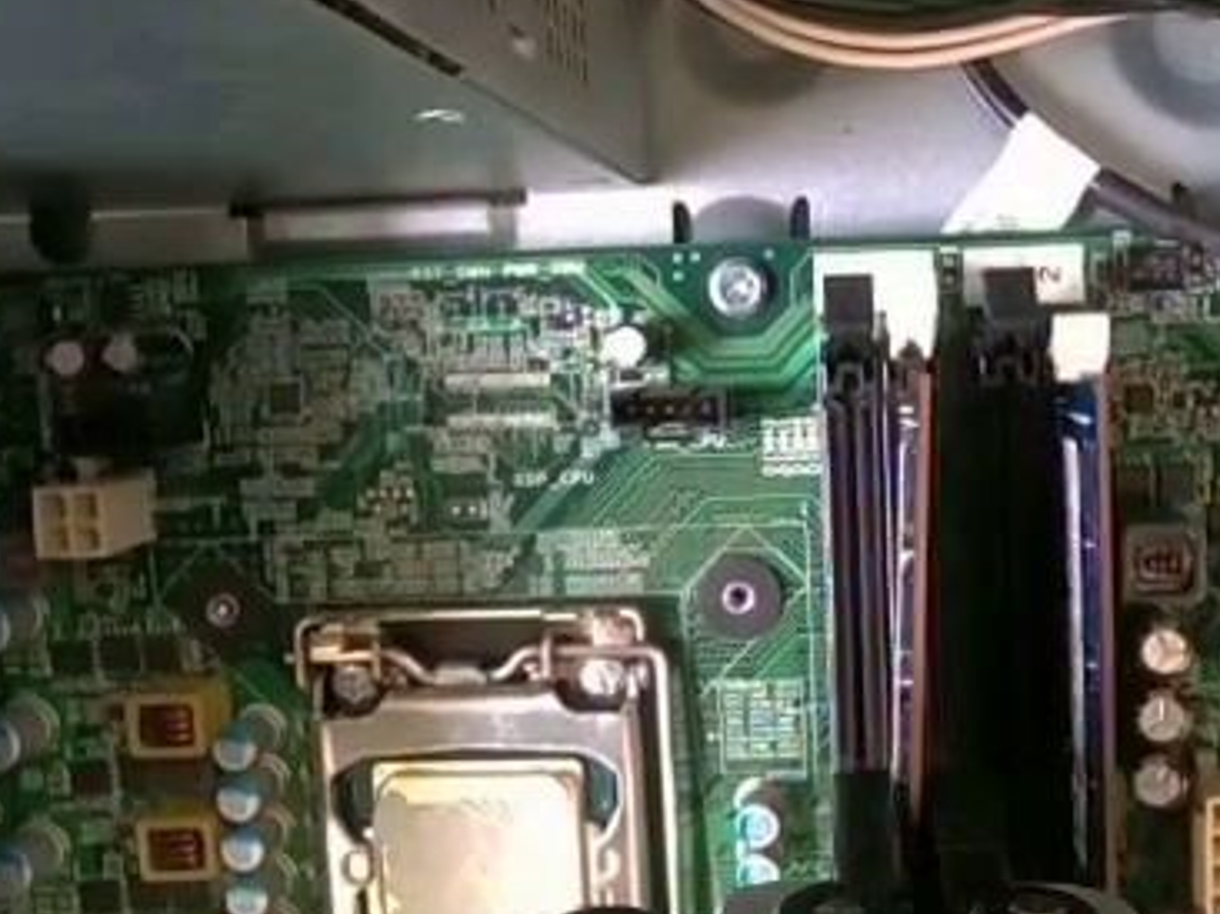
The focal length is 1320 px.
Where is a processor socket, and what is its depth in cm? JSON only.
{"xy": [491, 742], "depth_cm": 18.5}
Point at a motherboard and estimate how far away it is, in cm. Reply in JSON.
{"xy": [255, 635], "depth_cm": 19.0}
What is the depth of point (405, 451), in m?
0.19
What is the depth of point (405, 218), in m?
0.19
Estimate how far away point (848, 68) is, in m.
0.19
